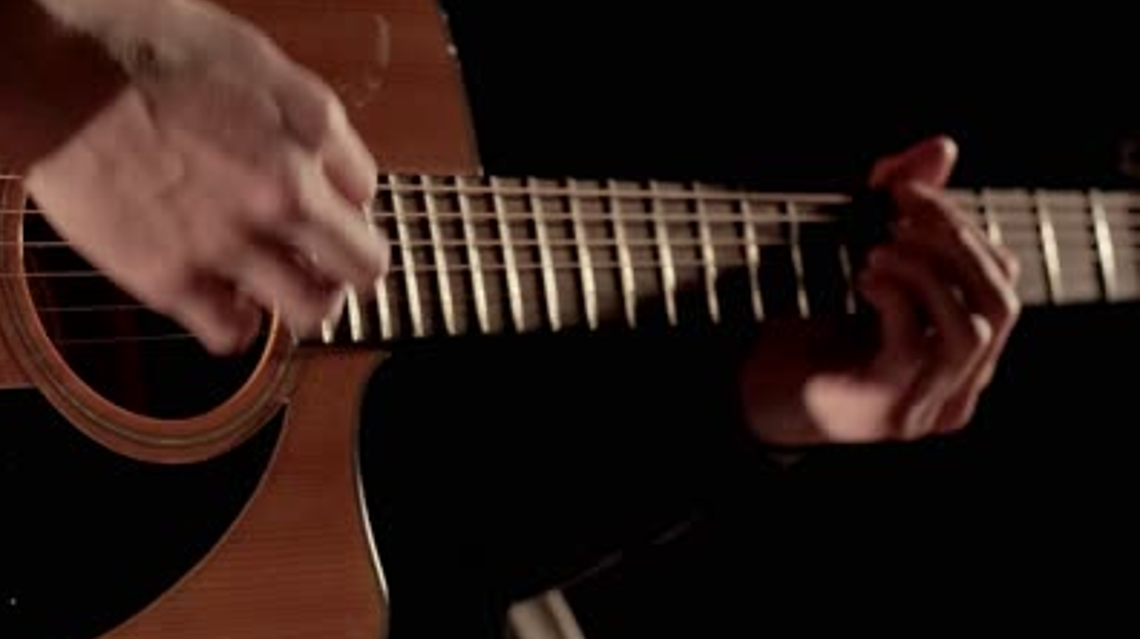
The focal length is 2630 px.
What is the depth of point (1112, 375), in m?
1.227
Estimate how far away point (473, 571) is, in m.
1.032
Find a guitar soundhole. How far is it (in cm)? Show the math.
Position in the image: (125, 335)
Edge pixels: (24, 263), (220, 404)
Apparent span = √((220 - 24)² + (404 - 263)²) = 241 px
Actual span ≈ 8.1 cm
Depth = focal length × actual span / apparent span = 2630 × 8.1 / 241 = 88.4 cm
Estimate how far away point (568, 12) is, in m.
1.121
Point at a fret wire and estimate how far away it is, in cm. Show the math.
Position in the image: (441, 263)
Edge pixels: (424, 177), (453, 335)
Apparent span = √((453 - 424)² + (335 - 177)²) = 161 px
Actual span ≈ 5.6 cm
Depth = focal length × actual span / apparent span = 2630 × 5.6 / 161 = 91.5 cm
